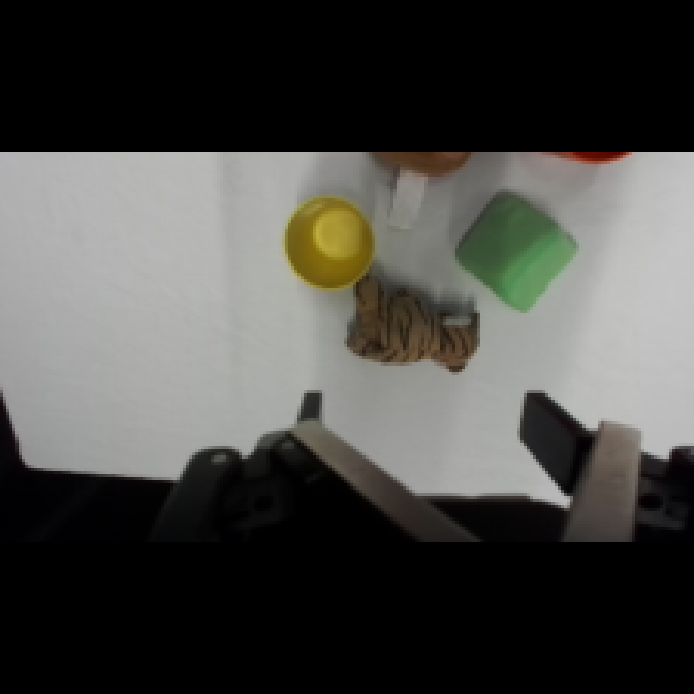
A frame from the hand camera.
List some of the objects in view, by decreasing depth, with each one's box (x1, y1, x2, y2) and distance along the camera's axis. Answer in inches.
1. yellow cup: [285, 195, 375, 291], 15.4 in
2. brown plush toy: [347, 276, 480, 372], 13.8 in
3. green block: [455, 192, 579, 313], 13.4 in

